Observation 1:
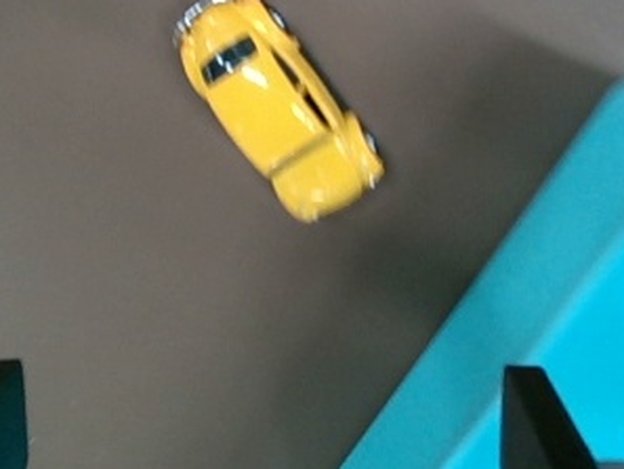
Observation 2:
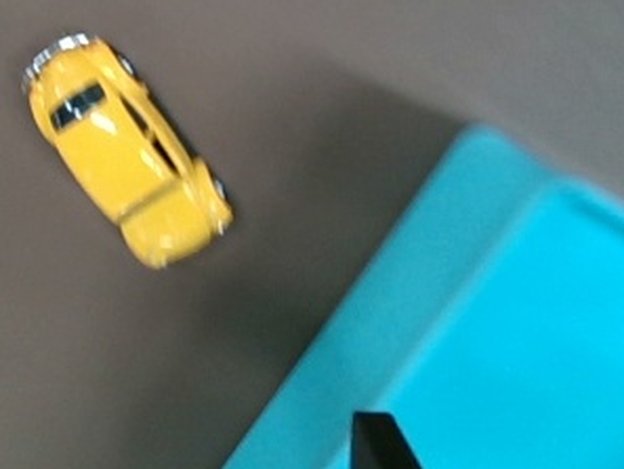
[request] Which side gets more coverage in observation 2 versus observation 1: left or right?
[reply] right
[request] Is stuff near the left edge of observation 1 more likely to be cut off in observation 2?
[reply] yes
